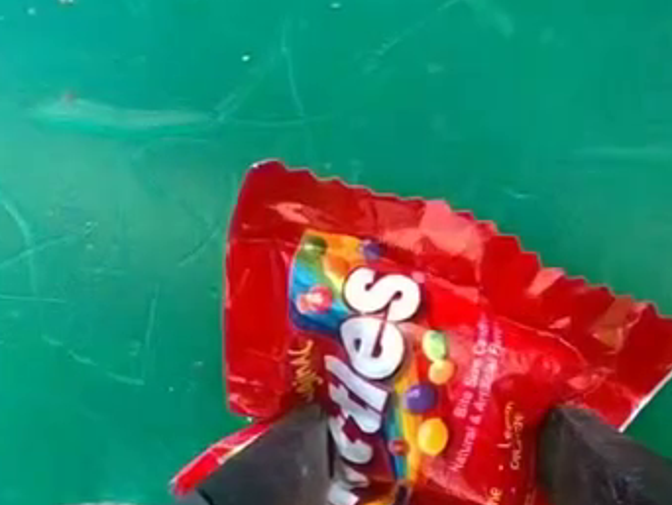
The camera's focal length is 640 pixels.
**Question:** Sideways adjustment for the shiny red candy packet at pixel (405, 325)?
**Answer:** 0.9 centimetres left

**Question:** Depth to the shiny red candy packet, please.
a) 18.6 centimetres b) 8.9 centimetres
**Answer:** b)

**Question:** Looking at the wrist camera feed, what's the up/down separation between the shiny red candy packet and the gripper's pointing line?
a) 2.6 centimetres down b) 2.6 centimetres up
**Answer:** b)

